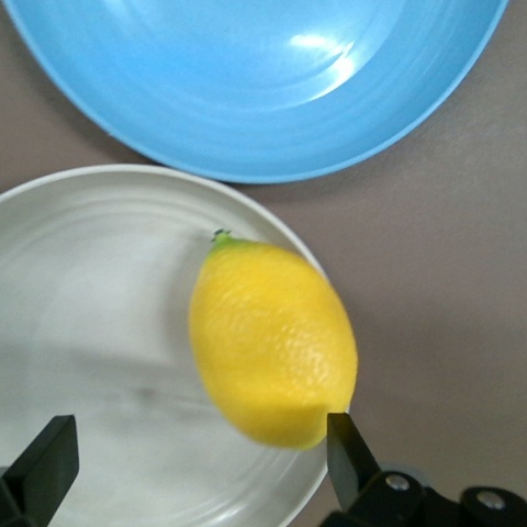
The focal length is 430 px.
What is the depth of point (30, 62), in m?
0.18
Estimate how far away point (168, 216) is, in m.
0.19
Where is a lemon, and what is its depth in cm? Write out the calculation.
Pixel: (270, 332)
Edge pixels: (246, 435), (297, 255)
Apparent span = sqrt((297 - 246)^2 + (435 - 255)^2) = 187 px
Physical span: about 7.3 cm
Depth = focal length * physical span / apparent span = 430 * 7.3 / 187 = 16.8 cm
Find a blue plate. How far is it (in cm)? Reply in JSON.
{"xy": [236, 90], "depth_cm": 18.2}
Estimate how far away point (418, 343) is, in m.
0.22
